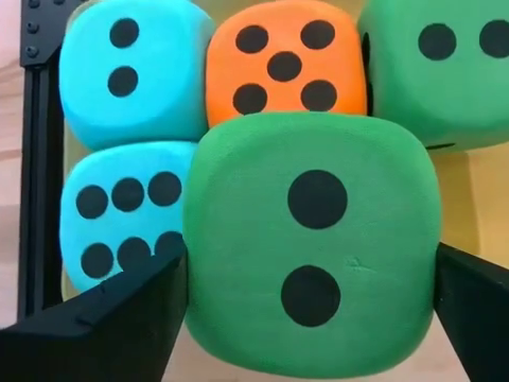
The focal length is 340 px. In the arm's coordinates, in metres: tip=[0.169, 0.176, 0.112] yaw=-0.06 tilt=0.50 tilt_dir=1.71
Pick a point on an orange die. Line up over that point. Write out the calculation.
Orange die: at (284, 72)
Going straight down, the gripper lands at: (310, 253)
Offset right in the image ≈ -0.012 m
Offset up in the image ≈ 0.081 m
Image right, in the arm's axes = (cos(yaw), sin(yaw)) = (cos(-0.06), sin(-0.06)) = (0.998, -0.060)
Image up, in the arm's axes = (-sin(yaw), cos(yaw)) = (0.060, 0.998)
Move = offset right × image right + offset up × image up = -0.012 × (0.998, -0.060) + 0.081 × (0.060, 0.998) = (-0.007, 0.082) m
Target = tip + move = (0.169, 0.176) + (-0.007, 0.082) = (0.162, 0.258) m
Length of the move = √((-0.007)² + 0.082²) = 0.082 m
Lined up before the move (within 0.02 m)? 0.082 ≥ 0.02, so no
